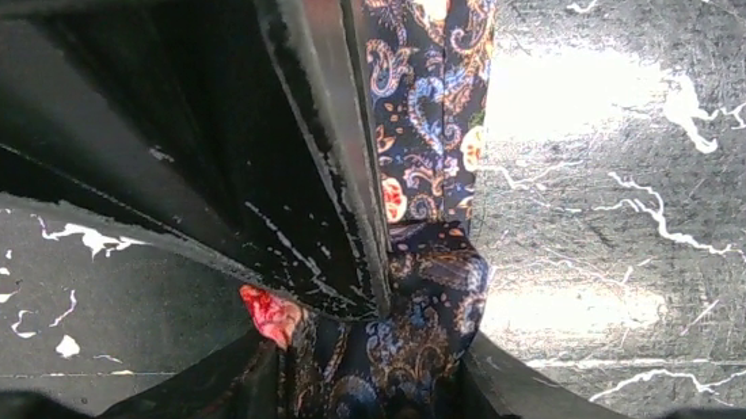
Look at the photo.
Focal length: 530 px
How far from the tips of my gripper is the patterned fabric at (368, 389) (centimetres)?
4.2 centimetres
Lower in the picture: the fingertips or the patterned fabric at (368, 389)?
the patterned fabric at (368, 389)
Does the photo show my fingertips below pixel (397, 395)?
no
